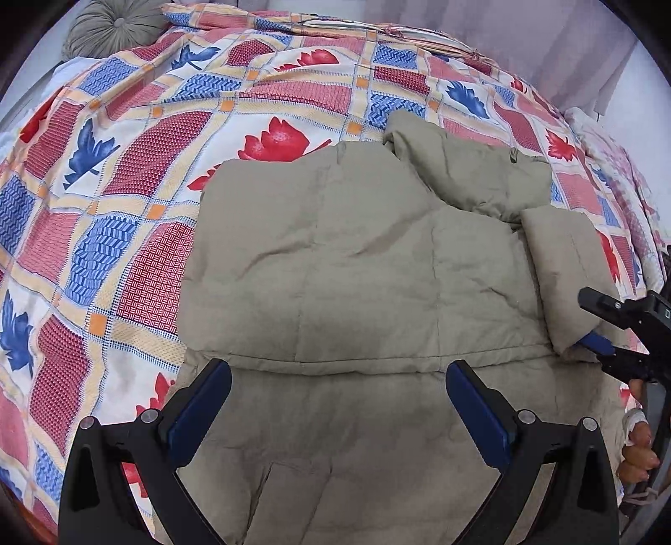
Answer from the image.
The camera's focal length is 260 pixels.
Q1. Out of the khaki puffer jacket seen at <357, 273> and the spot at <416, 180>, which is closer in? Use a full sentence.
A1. Of the khaki puffer jacket seen at <357, 273> and the spot at <416, 180>, the camera is closer to the khaki puffer jacket seen at <357, 273>.

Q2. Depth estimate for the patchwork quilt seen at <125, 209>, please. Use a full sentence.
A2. Along the camera's viewing axis, the patchwork quilt seen at <125, 209> is 192mm out.

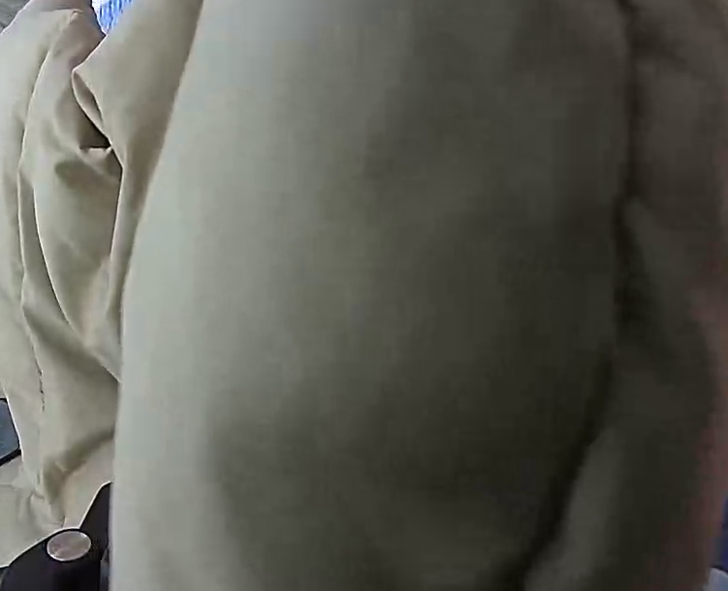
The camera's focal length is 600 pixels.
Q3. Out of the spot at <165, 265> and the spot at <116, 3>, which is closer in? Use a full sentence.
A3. Of the spot at <165, 265> and the spot at <116, 3>, the camera is closer to the spot at <165, 265>.

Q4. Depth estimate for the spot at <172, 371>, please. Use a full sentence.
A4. Along the camera's viewing axis, the spot at <172, 371> is 59mm out.

